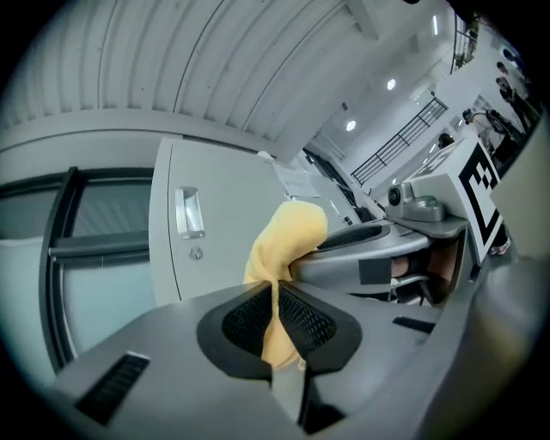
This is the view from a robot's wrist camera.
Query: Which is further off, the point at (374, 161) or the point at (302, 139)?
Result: the point at (374, 161)
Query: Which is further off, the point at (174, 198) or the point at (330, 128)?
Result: the point at (330, 128)
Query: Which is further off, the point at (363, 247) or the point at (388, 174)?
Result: the point at (388, 174)
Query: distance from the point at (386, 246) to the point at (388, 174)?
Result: about 24.0 ft
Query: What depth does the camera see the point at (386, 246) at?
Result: about 0.2 ft
